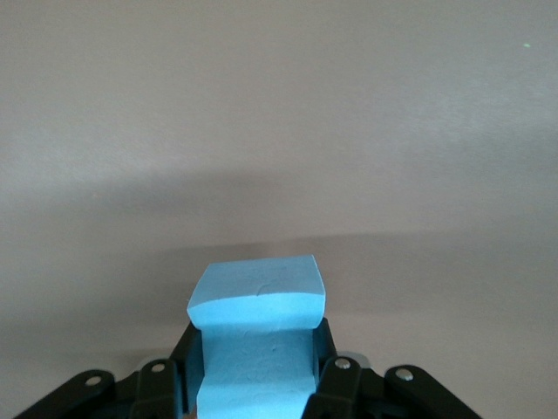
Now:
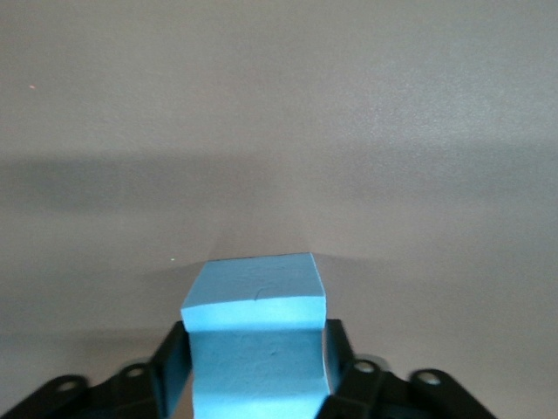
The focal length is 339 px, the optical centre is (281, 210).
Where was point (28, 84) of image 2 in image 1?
[94, 194]
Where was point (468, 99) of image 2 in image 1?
[382, 181]
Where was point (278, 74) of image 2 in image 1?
[247, 175]
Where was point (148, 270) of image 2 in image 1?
[174, 308]
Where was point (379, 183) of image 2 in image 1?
[325, 243]
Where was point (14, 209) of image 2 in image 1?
[89, 271]
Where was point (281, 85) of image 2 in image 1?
[250, 182]
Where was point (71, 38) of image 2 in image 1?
[118, 164]
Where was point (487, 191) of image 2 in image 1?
[406, 243]
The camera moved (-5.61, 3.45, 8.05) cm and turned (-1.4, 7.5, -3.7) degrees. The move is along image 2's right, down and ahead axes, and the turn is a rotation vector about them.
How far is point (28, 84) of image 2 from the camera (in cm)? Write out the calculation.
Match in image 1: (94, 194)
Lens distortion: small
With the camera's turn undone = (94, 194) rotated by (1.4, -7.5, 3.7) degrees = (33, 169)
Shift in y = 169 − 84 = 85 px
Pixels from centre = 169 − 210 = -41 px
Depth = (focal length × move down − pixels from centre × move ahead) / shift = (339 × 3.45 − (-41) × 8.05) / 85 = (1169.55 − (-330.05)) / 85 = 1499.6 / 85 = 17.6 cm
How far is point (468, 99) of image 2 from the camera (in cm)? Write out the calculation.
Match in image 1: (382, 181)
Lens distortion: small
With the camera's turn undone = (382, 181) rotated by (1.4, -7.5, 3.7) degrees = (337, 179)
Shift in x = 337 − 468 = -131 px
Pixels from centre = 337 − 281 = 56 px
Depth = (focal length × move right − pixels from centre × move ahead) / shift = (339 × (-5.61) − 56 × 8.05) / (-131) = (-1901.79 − 450.8) / (-131) = -2352.59 / (-131) = 18.0 cm
